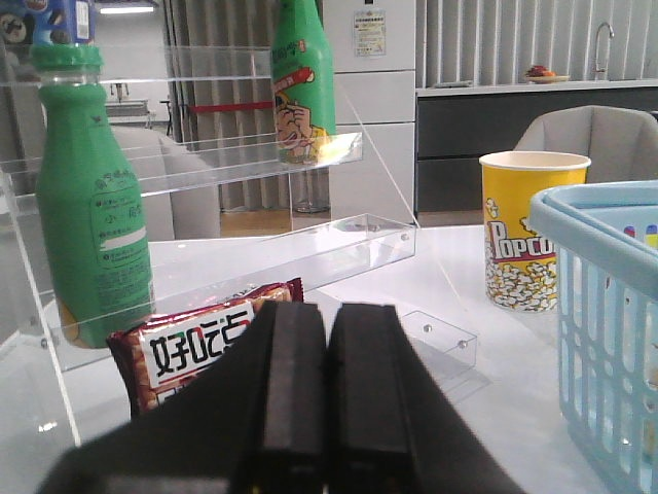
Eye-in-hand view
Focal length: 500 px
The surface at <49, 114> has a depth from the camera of 32 cm.
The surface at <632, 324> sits 30 cm from the camera.
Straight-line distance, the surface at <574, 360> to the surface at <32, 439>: 43 cm.
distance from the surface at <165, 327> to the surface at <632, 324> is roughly 28 cm
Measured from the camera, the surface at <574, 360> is 38 cm away.
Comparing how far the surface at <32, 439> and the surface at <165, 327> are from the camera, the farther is the surface at <32, 439>.
